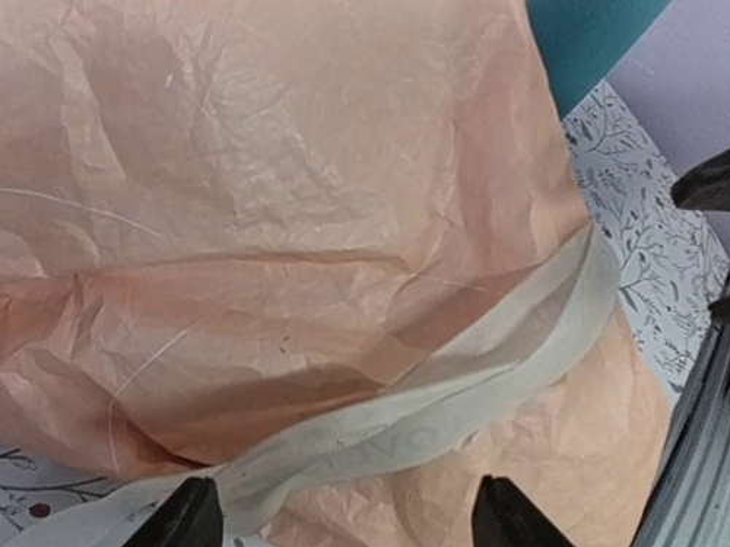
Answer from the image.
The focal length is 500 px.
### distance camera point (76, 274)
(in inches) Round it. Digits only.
5

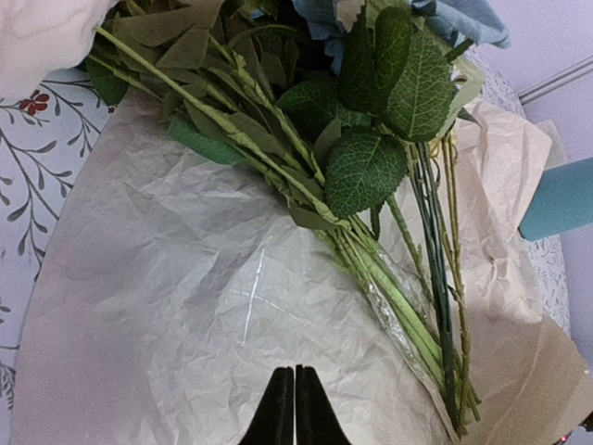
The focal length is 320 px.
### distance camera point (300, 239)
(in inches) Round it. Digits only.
7

